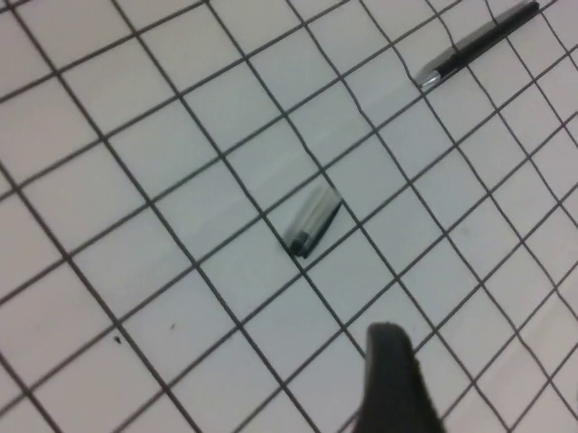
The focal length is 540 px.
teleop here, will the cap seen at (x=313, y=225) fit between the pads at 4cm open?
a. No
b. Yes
b
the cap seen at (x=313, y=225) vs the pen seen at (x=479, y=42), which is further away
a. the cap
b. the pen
b
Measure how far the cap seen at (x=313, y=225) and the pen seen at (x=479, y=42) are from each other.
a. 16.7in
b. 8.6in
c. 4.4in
b
